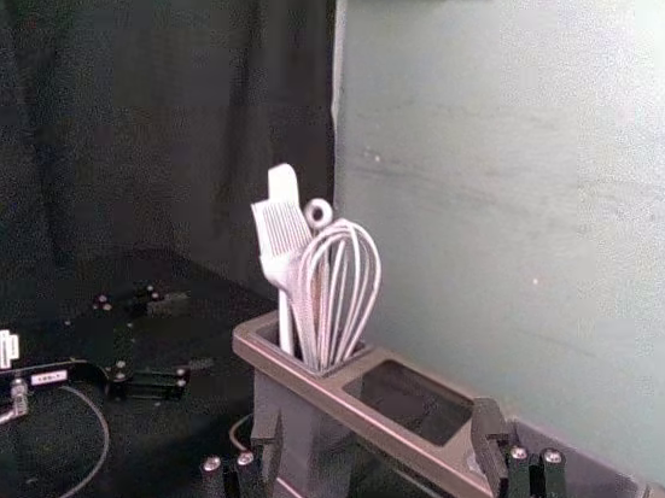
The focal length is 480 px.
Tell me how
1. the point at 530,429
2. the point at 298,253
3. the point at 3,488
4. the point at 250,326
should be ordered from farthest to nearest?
1. the point at 3,488
2. the point at 250,326
3. the point at 298,253
4. the point at 530,429

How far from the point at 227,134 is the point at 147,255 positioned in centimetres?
25.2

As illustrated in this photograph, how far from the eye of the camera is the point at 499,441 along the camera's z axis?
0.141 metres

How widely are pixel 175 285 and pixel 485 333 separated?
0.521m

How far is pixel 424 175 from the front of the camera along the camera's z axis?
0.823 metres

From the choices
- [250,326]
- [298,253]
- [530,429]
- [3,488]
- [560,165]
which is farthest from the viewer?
[560,165]

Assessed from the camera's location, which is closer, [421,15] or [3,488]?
[3,488]

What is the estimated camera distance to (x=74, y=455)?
403mm

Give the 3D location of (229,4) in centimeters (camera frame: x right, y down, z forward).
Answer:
(-16.5, -39.6, 76.1)

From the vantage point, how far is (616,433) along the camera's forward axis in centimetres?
71.8

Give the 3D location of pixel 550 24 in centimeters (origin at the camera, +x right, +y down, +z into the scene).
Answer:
(30.3, -31.2, 64.3)

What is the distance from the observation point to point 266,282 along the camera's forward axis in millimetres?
988

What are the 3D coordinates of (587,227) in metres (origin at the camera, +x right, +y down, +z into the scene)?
(0.370, -0.031, 0.677)

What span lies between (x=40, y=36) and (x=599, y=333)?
0.896 m

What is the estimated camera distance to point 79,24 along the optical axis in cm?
66.2

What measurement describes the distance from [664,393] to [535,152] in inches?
15.44

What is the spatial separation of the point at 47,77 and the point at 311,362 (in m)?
0.620

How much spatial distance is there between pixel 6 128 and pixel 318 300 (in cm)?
58.6

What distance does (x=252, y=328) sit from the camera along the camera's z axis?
303 mm

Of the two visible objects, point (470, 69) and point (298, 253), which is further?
point (470, 69)

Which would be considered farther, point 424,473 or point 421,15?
point 421,15

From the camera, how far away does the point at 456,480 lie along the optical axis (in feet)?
0.670

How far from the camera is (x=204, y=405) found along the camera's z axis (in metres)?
0.470
